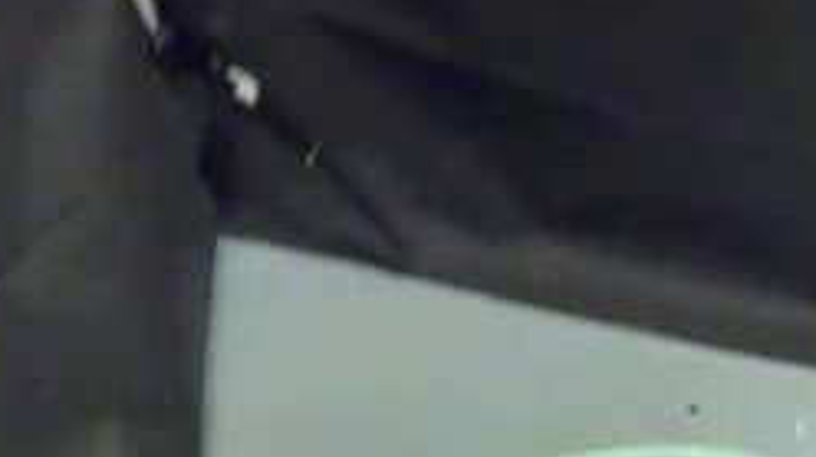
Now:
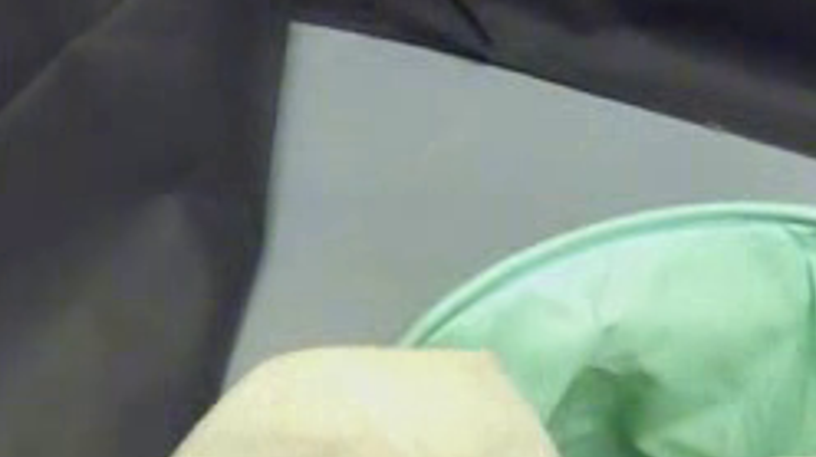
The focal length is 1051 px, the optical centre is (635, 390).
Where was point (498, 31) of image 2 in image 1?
[416, 243]
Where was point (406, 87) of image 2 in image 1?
[330, 309]
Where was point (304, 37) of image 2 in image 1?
[230, 257]
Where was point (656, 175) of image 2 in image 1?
[577, 385]
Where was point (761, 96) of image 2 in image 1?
[675, 293]
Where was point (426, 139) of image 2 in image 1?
[352, 360]
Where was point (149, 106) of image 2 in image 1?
[81, 333]
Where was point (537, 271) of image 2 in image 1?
out of view
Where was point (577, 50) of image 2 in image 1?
[494, 257]
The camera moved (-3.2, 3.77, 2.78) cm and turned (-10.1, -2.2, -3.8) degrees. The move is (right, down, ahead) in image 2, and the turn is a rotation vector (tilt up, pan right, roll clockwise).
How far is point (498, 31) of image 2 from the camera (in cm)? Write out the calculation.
Match in image 1: (416, 243)
Lens distortion: too large to triangulate
Depth ≈ 104.2 cm
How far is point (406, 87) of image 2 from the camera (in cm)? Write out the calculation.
Match in image 1: (330, 309)
Lens distortion: too large to triangulate
Depth ≈ 105.7 cm
